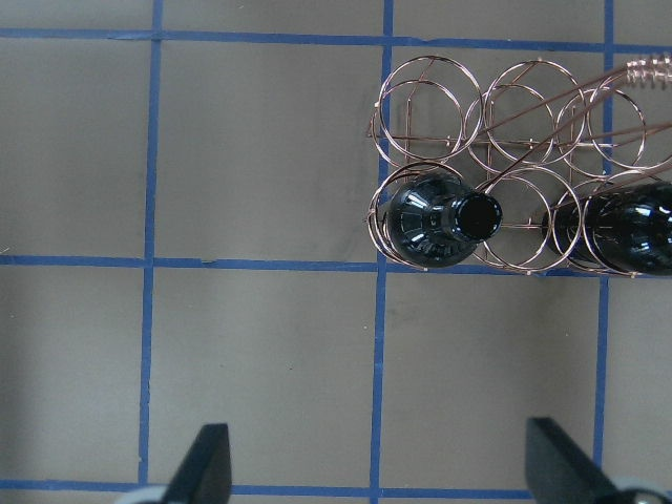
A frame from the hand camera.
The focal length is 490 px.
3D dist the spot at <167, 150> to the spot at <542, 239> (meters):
0.40
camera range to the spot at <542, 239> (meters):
0.51
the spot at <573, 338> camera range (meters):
0.51
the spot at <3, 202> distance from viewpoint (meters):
0.51
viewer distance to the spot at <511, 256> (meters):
0.51
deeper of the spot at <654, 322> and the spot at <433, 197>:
spot at <654, 322>
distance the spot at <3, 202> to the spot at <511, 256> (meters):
0.54
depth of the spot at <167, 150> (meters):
0.51
